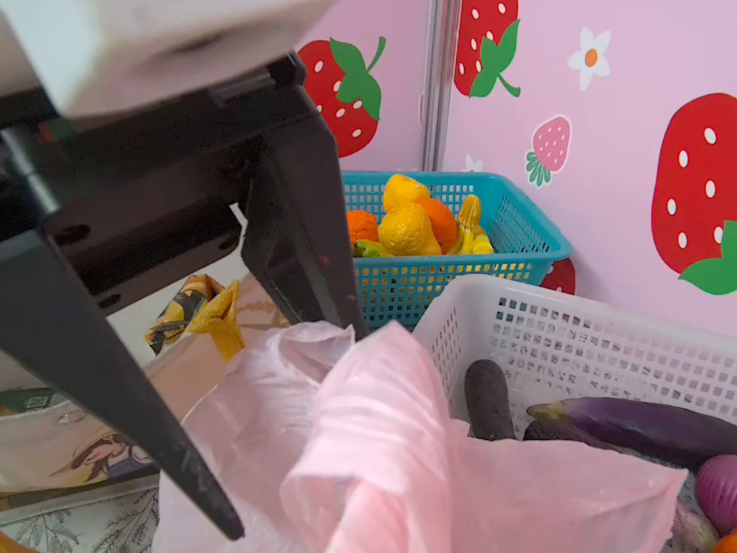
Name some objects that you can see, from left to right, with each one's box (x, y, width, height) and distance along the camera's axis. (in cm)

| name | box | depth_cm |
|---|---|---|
| blue plastic basket | [343, 172, 229, 157] | 64.9 |
| yellow lemon | [379, 205, 62, 51] | 57.0 |
| yellow lemon | [384, 173, 46, 40] | 66.4 |
| orange fruit | [415, 197, 42, 52] | 63.3 |

